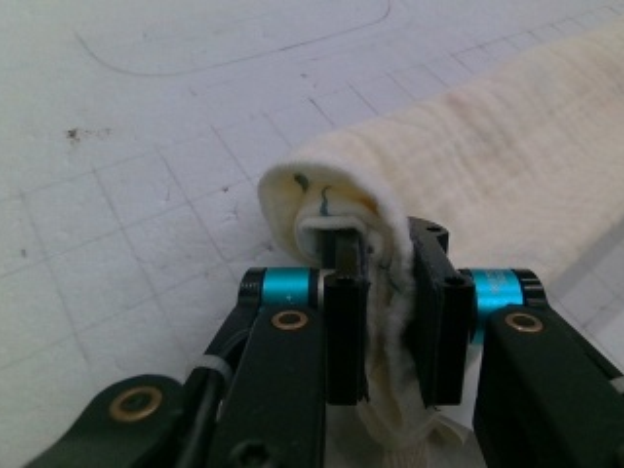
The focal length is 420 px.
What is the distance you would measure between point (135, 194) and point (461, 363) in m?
0.103

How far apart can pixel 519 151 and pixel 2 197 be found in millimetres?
148

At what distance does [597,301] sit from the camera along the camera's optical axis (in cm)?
12.7

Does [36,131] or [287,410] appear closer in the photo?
[287,410]

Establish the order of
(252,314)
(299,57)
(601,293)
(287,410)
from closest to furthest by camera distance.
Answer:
(287,410) < (252,314) < (601,293) < (299,57)

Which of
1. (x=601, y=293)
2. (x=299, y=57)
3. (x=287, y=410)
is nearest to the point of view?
(x=287, y=410)

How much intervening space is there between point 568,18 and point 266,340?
0.265m

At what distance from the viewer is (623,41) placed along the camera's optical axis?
0.162m

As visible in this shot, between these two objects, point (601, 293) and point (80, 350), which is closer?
point (80, 350)

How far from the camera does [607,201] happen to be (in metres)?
0.110

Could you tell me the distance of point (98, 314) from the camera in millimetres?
109

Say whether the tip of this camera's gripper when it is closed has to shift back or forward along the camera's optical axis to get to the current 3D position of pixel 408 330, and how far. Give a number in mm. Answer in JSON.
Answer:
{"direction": "back", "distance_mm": 27}

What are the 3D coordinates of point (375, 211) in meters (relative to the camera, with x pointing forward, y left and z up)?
(0.090, -0.014, 0.005)

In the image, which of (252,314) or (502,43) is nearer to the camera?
(252,314)

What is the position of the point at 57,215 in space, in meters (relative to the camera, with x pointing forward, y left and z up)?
(0.123, 0.071, 0.005)

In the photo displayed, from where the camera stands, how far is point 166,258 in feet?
0.391

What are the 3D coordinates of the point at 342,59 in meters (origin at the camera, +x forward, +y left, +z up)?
(0.180, -0.013, 0.075)

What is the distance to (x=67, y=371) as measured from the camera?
0.330ft

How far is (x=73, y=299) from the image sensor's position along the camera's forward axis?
110mm

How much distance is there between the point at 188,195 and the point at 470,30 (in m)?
0.168

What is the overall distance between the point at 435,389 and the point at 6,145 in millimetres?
141

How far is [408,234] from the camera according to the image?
0.089 m

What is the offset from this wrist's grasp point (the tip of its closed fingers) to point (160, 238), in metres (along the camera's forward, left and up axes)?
(0.010, 0.060, 0.006)

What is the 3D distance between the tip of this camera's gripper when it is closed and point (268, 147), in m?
0.060

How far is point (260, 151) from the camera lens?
14.5 centimetres

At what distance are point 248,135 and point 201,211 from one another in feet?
0.117

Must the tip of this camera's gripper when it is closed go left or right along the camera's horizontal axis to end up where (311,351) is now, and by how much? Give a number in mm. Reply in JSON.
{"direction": "left", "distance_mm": 17}
